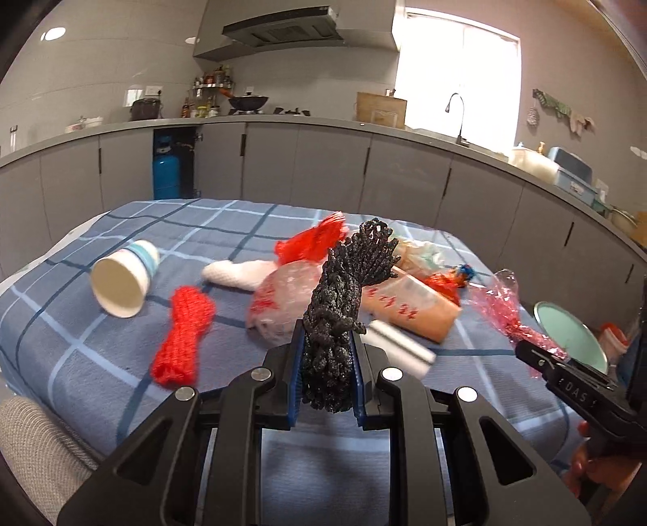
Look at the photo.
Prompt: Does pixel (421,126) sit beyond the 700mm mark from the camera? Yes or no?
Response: Yes

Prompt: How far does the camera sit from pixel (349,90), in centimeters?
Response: I'd estimate 154.2cm.

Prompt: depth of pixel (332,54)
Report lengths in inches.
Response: About 56.8in.

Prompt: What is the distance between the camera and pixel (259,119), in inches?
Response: The camera is 52.2in from pixel (259,119).

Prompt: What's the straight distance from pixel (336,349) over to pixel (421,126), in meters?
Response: Roughly 1.850m in a straight line.

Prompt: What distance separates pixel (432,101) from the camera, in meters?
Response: Maybe 1.366m.

